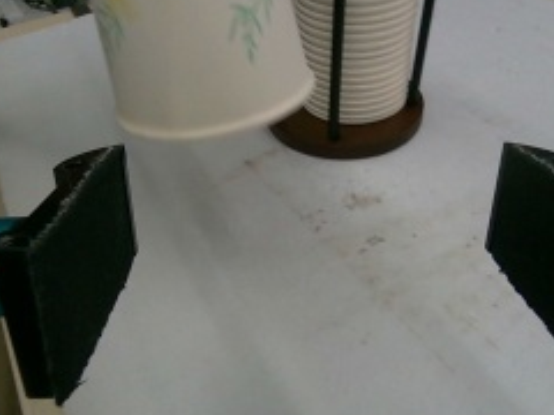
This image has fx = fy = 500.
**Question:** which of the spot at column 135, row 282 and the spot at column 116, row 5 does the camera see from farther away
**Answer:** the spot at column 135, row 282

**Question:** The spot at column 287, row 319 is less than 0.095 metres from camera, true? Answer yes or no.
**Answer:** no

**Question:** Please estimate how far the spot at column 287, row 319 lies from the spot at column 354, row 270. Roughly is fine.
**Answer:** about 0.04 metres

**Question:** Compute the depth of the spot at column 354, row 270 in camera coordinates. Roughly is fine.
**Answer:** about 0.25 metres

**Question:** What's the range from the camera to the spot at column 298, row 227? Roughly is fine.
**Answer:** about 0.27 metres

**Question:** Which is the far one, the spot at column 282, row 289 or the spot at column 458, row 123?
**Answer:** the spot at column 458, row 123

